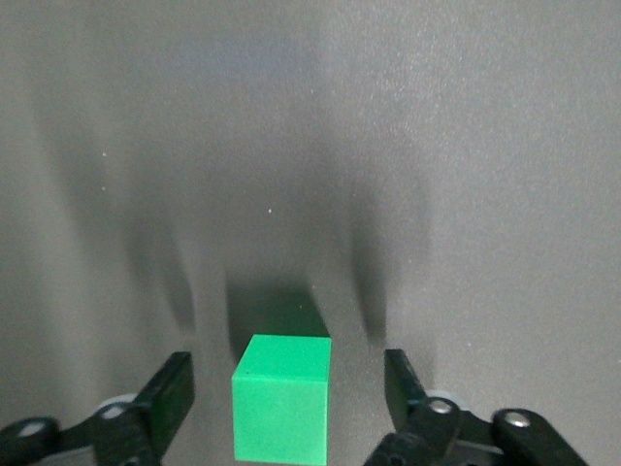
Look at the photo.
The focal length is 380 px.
**Are the camera and the spot at (60, 399) separated by more than 7 cm? (Y/N)**
Y

**How far is the spot at (182, 220) from me, looking through this camera, in cm?**
The picture puts the spot at (182, 220) at a depth of 15.5 cm.

**Report the depth value at the spot at (249, 117). (in cm)**
The camera is separated from the spot at (249, 117) by 14.6 cm.

**is the spot at (119, 132) closer than 11 cm to the camera
(Y/N)**
N

**How far does the spot at (146, 226) lie from the point of view of this shot, in cm?**
The z-distance from the camera to the spot at (146, 226) is 15.7 cm.

**Checking: how far is the spot at (72, 184) from my camera right now, in cm?**
The range from the camera to the spot at (72, 184) is 15.5 cm.

**Tell me the distance from the camera to the spot at (363, 43). (in cm)**
The distance between the lens and the spot at (363, 43) is 13.8 cm.

